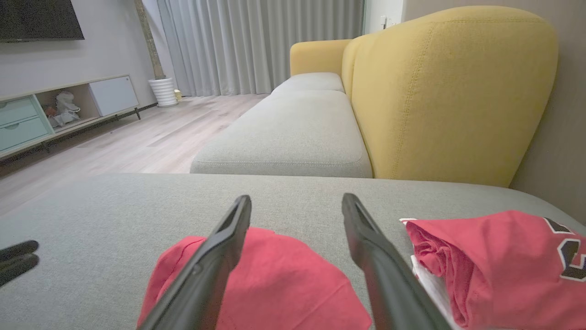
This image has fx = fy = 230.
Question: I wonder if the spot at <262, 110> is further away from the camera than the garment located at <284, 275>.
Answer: Yes.

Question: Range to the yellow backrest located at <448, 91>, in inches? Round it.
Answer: 18in.

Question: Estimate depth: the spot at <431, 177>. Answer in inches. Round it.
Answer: 22in.

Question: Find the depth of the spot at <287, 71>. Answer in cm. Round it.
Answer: 357cm.

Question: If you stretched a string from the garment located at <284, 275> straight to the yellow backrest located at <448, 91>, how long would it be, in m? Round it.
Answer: 0.50m.

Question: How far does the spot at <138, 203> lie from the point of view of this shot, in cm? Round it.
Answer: 42cm.

